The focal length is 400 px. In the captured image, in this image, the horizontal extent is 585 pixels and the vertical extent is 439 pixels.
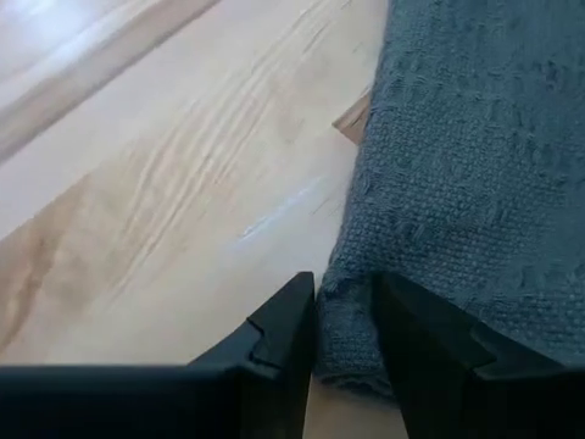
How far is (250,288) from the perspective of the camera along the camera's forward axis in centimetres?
11.2

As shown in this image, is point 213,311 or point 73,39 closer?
point 213,311

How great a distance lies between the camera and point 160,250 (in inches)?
4.64

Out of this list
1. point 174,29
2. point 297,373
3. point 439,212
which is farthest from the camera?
point 174,29

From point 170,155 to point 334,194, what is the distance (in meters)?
0.054

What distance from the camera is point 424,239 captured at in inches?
4.17

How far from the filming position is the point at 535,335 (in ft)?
0.314

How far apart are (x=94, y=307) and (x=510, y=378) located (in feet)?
0.348

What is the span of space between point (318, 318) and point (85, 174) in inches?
3.40

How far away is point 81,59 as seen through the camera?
0.472 ft

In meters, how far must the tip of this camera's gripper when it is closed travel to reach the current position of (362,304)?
0.006

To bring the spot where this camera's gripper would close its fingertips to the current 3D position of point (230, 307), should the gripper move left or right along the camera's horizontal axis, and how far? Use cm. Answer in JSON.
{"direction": "left", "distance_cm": 3.3}

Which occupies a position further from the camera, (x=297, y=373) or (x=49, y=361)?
(x=49, y=361)

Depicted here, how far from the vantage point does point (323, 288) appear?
0.106m

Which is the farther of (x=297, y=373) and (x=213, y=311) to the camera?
(x=213, y=311)

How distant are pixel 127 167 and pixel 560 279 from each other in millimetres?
130

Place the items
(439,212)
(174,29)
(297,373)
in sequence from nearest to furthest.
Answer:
(297,373) → (439,212) → (174,29)

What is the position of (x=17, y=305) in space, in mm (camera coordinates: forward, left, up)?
(116, 78, -25)

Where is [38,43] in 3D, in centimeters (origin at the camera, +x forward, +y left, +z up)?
(14.8, 9.2, 6.4)

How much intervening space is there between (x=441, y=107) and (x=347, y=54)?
0.038 metres

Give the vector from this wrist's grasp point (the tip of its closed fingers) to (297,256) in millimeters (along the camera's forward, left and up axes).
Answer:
(5, 15, 9)

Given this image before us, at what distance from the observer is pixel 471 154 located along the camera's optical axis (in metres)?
0.115

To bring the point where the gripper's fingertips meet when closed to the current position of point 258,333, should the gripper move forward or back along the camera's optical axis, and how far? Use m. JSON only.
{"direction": "back", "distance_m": 0.040}

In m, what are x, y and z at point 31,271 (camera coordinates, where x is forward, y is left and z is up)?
(0.119, 0.077, -0.015)

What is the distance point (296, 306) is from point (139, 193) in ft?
0.232

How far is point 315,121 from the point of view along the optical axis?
0.127 m

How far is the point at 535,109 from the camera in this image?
11.8 centimetres
